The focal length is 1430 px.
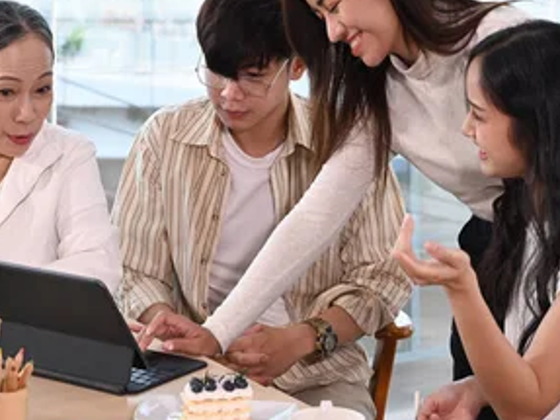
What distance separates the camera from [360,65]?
2.66 metres

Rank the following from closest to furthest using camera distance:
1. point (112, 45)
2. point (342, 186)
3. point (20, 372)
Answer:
point (20, 372)
point (342, 186)
point (112, 45)

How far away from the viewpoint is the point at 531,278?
220cm

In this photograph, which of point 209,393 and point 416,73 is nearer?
point 209,393

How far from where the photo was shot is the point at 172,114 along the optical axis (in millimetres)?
2998

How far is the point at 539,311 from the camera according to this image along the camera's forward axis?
220 centimetres

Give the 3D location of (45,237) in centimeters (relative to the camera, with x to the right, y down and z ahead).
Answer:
(-46, 5, 277)

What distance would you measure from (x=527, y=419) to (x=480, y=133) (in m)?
0.44

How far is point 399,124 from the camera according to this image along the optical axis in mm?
2709

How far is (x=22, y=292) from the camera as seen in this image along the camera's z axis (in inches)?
85.1

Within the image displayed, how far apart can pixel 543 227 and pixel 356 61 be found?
2.05ft

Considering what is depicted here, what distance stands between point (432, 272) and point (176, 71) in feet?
8.13

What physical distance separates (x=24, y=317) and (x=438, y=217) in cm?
268

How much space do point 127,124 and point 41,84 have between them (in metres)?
1.50

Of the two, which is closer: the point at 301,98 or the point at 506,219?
the point at 506,219

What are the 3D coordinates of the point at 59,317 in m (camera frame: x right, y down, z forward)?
(-0.34, 0.16, 2.16)

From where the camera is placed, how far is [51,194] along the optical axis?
2782 millimetres

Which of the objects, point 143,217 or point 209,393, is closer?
point 209,393

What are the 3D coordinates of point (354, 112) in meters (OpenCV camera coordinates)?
(0.14, -0.18, 2.70)

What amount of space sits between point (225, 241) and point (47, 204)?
1.28 feet

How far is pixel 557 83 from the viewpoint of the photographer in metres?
2.14

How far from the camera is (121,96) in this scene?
13.8 ft

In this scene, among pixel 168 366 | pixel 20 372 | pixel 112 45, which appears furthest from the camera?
pixel 112 45
